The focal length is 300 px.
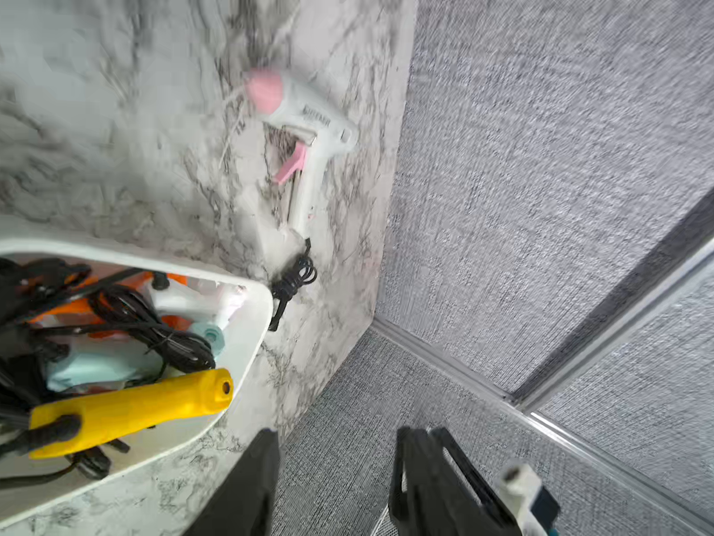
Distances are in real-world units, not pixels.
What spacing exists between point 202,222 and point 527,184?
513 millimetres

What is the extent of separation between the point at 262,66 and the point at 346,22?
12.2 cm

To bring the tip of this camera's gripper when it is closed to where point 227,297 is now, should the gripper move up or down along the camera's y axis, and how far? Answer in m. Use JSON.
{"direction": "up", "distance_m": 0.026}

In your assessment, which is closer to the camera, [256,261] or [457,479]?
[457,479]

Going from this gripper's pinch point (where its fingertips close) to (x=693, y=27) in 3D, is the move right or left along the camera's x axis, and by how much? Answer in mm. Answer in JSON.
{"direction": "right", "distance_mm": 370}

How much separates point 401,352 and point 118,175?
82.2 cm

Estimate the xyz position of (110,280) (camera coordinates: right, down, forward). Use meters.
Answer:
(-0.139, 0.007, 0.160)

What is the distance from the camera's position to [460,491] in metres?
0.068

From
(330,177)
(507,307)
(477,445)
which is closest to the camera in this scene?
(330,177)

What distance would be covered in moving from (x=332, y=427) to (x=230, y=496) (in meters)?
0.769

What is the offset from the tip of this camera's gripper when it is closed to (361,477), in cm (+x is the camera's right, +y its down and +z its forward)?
(1.5, 41.2, 60.9)

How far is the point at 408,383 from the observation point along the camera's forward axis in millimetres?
848

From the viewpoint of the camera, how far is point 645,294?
1.664 ft

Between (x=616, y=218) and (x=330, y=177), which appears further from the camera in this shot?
(x=616, y=218)

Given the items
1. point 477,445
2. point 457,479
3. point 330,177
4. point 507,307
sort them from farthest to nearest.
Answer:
point 477,445 > point 507,307 > point 330,177 > point 457,479

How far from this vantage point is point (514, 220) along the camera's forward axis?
1.888 feet

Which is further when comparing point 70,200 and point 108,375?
point 108,375

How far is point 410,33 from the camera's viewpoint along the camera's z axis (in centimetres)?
42.7

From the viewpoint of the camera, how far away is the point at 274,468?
0.089 m

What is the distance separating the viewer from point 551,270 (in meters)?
0.593

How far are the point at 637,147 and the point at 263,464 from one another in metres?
0.575

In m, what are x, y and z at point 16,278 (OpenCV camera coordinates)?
(-0.147, 0.004, 0.119)

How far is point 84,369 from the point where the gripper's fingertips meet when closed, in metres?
0.192

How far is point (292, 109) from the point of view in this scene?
25.0cm

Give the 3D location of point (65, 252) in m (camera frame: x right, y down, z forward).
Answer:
(-0.131, -0.007, 0.126)

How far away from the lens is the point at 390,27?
0.384m

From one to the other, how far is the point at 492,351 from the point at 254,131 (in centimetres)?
75.3
